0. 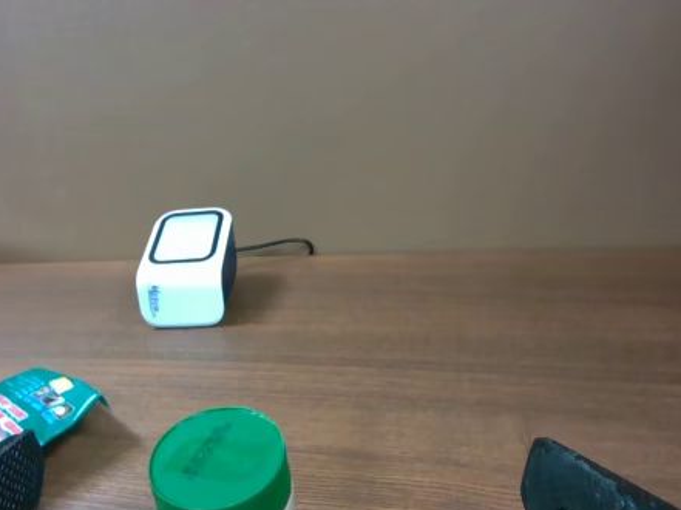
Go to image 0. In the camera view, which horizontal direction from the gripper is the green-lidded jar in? Left
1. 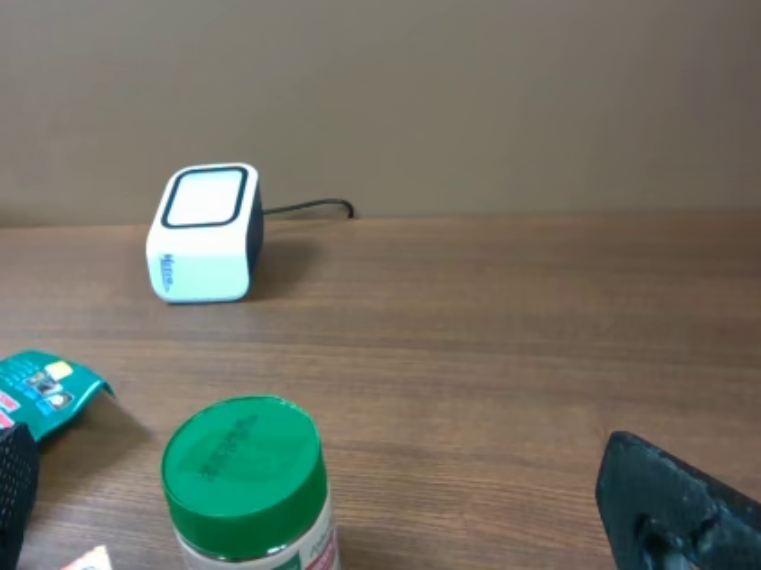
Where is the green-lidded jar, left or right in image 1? Left
